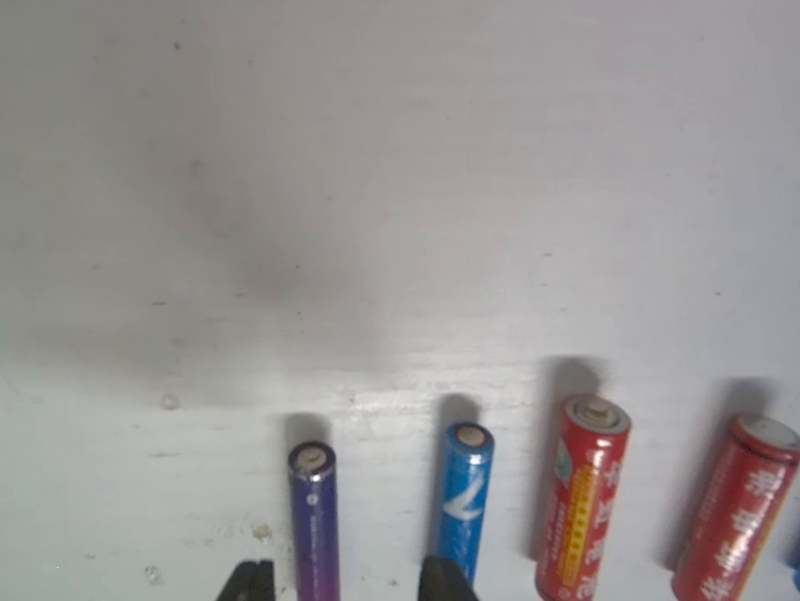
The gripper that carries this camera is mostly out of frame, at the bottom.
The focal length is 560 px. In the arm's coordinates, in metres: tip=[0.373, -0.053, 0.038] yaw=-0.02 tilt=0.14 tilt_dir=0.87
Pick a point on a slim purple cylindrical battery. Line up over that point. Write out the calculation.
Slim purple cylindrical battery: pixel (313, 539)
Spot straight below the gripper: (344, 486)
Offset right in the image ≈ -0.007 m
Offset up in the image ≈ -0.010 m
Image right, in the arm's axes = (cos(yaw), sin(yaw)) = (cos(-0.02), sin(-0.02)) = (1.000, -0.020)
Image up, in the arm's axes = (-sin(yaw), cos(yaw)) = (0.020, 1.000)
Move = offset right * image right + offset up * image up = -0.007 * (1.000, -0.020) + (-0.010) * (0.020, 1.000) = (-0.007, -0.010) m
New position = tip + move = (0.373, -0.053) + (-0.007, -0.010) = (0.366, -0.063) m
Distance to move = sqrt((-0.007)^2 + (-0.010)^2) = 0.012 m
Lined up to begin with (within 0.02 m)? 0.012 < 0.02, so yes
